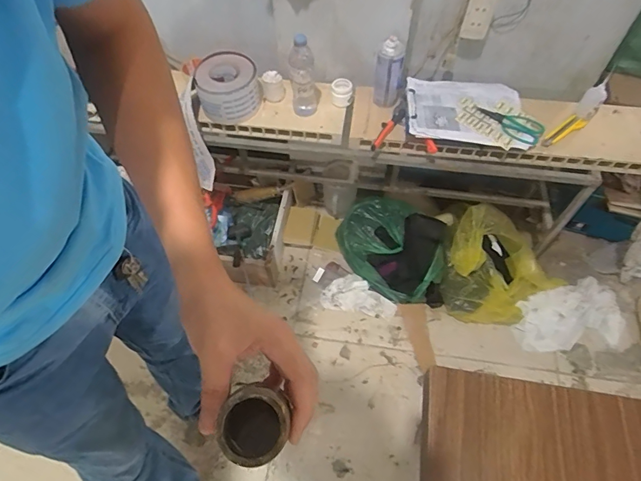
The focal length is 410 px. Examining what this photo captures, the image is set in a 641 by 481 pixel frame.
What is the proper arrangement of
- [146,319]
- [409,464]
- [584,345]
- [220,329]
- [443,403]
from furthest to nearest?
[584,345] → [409,464] → [146,319] → [443,403] → [220,329]

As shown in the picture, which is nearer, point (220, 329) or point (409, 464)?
point (220, 329)

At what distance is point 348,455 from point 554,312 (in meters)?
0.78

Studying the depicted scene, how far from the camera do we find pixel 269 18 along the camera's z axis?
114.1cm

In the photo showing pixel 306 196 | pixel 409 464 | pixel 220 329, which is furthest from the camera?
pixel 306 196

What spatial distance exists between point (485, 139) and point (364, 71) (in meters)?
0.38

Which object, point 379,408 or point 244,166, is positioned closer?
point 379,408

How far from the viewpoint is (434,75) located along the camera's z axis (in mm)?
1246

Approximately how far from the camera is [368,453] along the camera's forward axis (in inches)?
44.04

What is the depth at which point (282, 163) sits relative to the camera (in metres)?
1.49

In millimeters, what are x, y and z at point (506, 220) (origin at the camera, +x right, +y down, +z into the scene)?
(590, -63, 1309)

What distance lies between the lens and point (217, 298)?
345mm

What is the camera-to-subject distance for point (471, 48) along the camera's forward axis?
1174 millimetres

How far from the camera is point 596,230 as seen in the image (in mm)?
1439

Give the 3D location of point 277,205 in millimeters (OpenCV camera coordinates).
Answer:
(-157, -127, 1507)

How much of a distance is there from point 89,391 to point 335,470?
74.0cm

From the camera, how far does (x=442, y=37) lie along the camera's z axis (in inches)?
46.72

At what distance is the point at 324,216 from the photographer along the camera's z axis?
1.54 meters

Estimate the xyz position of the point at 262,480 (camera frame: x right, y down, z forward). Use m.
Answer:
(-0.153, 0.632, 1.086)

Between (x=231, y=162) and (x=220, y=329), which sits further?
(x=231, y=162)

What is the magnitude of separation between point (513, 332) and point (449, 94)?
2.452 ft

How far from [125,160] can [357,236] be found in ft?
3.32

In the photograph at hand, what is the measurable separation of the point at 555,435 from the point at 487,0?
102.9 cm
